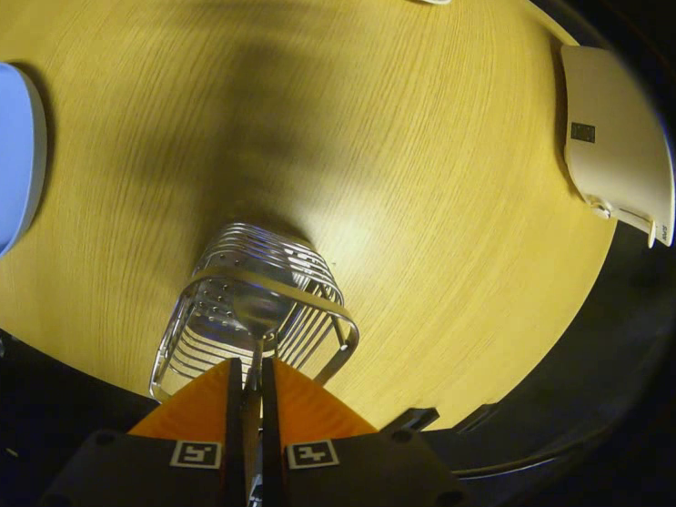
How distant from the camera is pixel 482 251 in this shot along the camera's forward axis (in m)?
0.251

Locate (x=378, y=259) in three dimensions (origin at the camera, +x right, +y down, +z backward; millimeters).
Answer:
(32, 6, -232)

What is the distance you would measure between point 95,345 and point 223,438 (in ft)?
0.845

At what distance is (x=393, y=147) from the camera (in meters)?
0.199

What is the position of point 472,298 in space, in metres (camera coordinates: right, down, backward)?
(0.136, 0.049, -0.271)

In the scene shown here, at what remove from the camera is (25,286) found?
0.567 ft

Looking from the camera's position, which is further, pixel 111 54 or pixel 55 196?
pixel 55 196

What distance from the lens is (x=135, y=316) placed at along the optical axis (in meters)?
0.210

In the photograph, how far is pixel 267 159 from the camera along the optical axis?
0.609ft

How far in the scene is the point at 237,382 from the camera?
11.0cm

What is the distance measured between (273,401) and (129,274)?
0.584 feet

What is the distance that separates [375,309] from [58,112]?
1.070ft

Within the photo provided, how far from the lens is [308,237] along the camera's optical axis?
0.699 feet

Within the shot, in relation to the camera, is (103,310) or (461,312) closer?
(103,310)

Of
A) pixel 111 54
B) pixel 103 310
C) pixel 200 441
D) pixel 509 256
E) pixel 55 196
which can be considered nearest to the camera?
pixel 200 441

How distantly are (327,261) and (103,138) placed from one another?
0.658ft

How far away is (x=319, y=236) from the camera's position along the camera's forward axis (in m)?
0.215

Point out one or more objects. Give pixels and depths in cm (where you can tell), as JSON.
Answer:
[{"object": "silver wire cutlery holder", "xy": [254, 299]}, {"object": "blue plate", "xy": [6, 182], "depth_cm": 12.7}]
